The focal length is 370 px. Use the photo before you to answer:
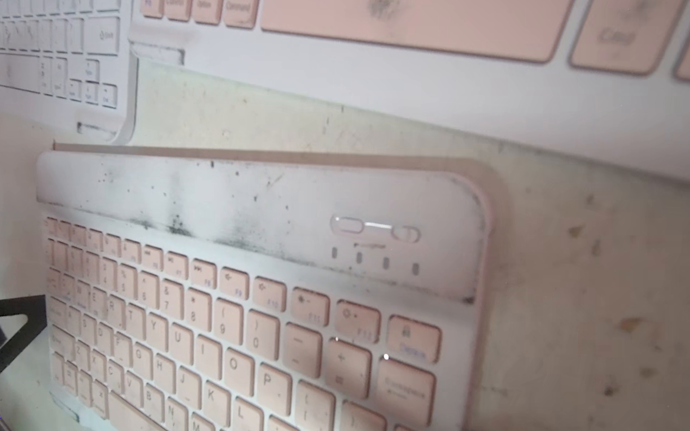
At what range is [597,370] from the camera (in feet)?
0.269

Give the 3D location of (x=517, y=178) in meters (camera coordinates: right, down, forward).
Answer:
(0.039, -0.008, 0.088)

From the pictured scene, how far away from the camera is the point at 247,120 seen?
12.6 centimetres

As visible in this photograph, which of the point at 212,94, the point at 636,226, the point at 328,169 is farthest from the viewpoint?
the point at 212,94

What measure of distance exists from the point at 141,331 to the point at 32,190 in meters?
0.138

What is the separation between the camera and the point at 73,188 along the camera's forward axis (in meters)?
0.187

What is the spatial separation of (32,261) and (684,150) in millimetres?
315

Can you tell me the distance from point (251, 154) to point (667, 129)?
0.106 meters

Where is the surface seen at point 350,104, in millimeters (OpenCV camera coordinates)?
(1, -29, 107)

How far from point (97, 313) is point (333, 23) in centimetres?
17.5

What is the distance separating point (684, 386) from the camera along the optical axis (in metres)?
0.075

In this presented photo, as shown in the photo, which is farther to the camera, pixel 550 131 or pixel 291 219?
pixel 291 219

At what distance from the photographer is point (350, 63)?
106 mm

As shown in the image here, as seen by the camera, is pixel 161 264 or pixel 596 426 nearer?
pixel 596 426

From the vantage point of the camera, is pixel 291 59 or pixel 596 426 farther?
pixel 291 59

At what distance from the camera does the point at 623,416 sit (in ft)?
0.262

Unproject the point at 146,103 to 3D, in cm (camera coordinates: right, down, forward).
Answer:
(-8.6, -4.5, 15.6)

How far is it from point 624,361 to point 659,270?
0.75 inches

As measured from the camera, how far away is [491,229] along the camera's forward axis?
0.091m

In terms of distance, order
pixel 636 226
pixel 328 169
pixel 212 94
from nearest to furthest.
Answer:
pixel 636 226 < pixel 328 169 < pixel 212 94

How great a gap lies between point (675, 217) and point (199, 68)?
143 mm

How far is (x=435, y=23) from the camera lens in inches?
3.74

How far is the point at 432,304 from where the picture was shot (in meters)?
0.096
